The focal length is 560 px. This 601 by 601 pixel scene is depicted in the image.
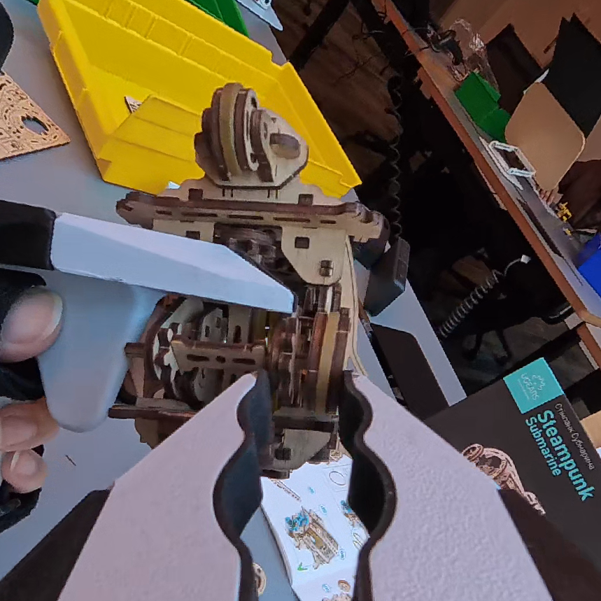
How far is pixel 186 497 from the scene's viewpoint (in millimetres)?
88

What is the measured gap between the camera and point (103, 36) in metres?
0.670

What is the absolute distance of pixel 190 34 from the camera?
71.4cm

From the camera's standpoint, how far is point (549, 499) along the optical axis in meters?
0.454

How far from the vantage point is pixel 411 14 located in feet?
8.448
